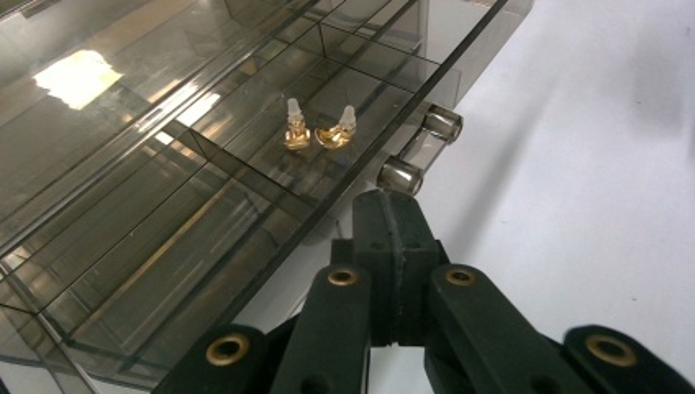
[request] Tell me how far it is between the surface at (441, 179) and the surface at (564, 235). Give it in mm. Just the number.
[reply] 68
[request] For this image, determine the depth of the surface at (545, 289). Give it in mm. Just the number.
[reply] 167
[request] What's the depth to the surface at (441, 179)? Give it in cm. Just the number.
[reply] 20.5
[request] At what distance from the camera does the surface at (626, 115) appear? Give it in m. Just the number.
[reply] 0.215
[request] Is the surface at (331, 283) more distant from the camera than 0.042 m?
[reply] Yes.
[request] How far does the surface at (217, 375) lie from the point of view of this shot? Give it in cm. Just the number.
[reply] 5.0
